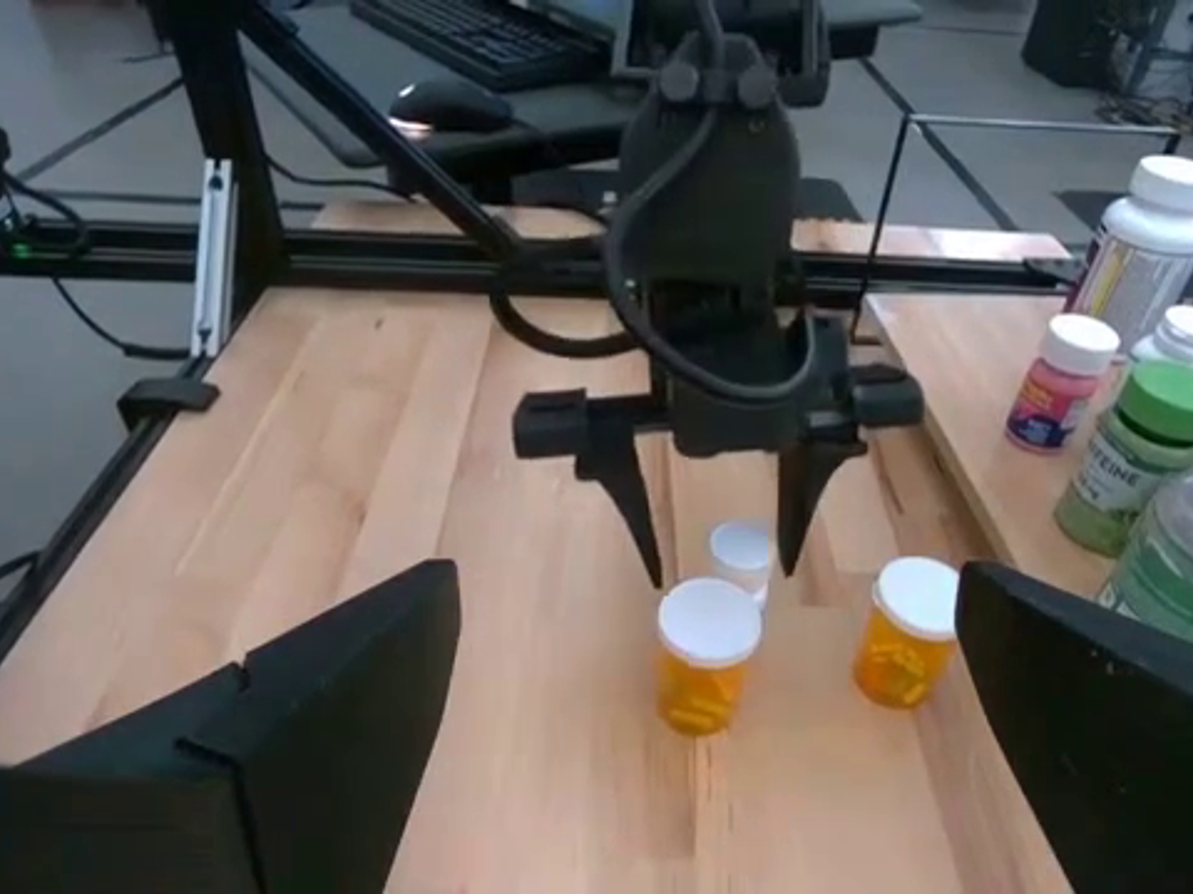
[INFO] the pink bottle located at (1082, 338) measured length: 8.4 centimeters
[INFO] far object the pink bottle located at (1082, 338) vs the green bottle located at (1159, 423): The pink bottle
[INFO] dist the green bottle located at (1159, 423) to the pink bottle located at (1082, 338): 9.0 centimeters
